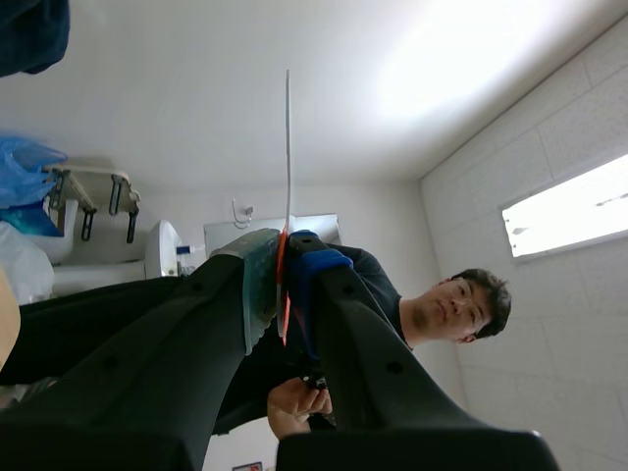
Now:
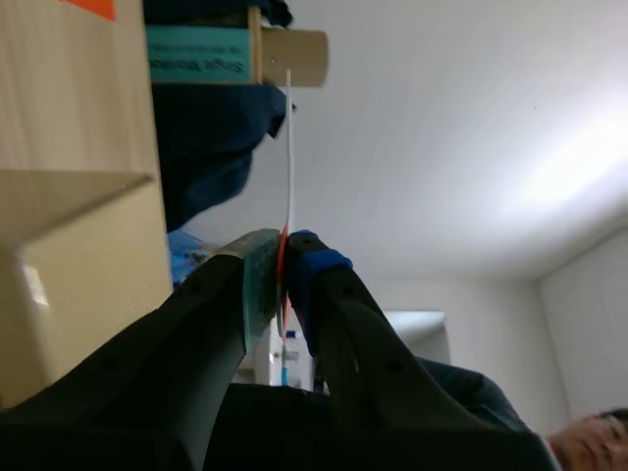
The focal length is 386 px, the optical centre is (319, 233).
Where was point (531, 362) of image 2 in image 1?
[412, 253]
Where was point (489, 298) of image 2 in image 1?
[376, 199]
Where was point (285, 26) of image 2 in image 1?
out of view
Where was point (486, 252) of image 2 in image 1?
[371, 153]
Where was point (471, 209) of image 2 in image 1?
[355, 106]
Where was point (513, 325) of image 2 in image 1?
[397, 222]
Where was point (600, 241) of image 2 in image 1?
[469, 138]
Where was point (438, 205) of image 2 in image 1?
[322, 102]
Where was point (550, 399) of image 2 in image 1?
[427, 282]
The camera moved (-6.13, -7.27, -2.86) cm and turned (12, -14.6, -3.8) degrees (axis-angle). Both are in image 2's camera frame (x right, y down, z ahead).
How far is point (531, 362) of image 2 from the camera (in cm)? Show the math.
In image 1: (412, 253)
Lens distortion: small
With the camera's turn undone = (412, 253) rotated by (-12, 14.6, 3.8) degrees = (527, 354)
Shift in y = 354 - 362 = -8 px, too small to triangulate
Estimated depth ~ 238.6 cm
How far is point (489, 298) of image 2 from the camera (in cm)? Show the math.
In image 1: (376, 199)
Lens distortion: small
With the camera's turn undone = (376, 199) rotated by (-12, 14.6, 3.8) degrees = (483, 289)
Shift in y = 289 - 298 = -9 px, too small to triangulate
Estimated depth ~ 253.3 cm
